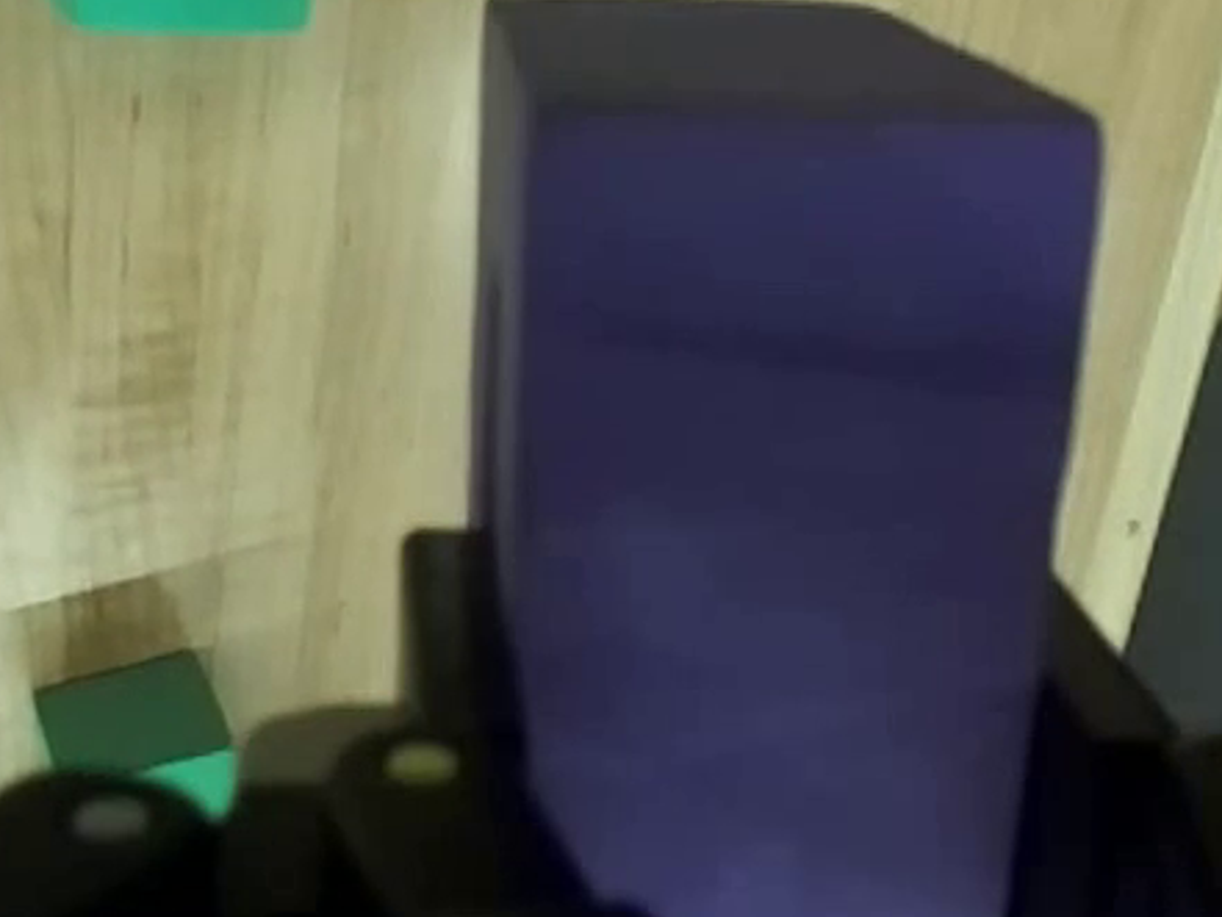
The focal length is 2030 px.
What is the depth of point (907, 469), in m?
0.142
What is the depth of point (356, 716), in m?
0.151
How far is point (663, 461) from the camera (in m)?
0.141
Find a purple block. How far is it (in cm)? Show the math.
Pixel: (785, 192)
Edges: (496, 551), (1049, 576)
Size in pixels = √((1049 - 496)² + (576 - 551)²) = 554 px
Actual size ≈ 3.9 cm
Depth = focal length × actual size / size in pixels = 2030 × 3.9 / 554 = 14.3 cm
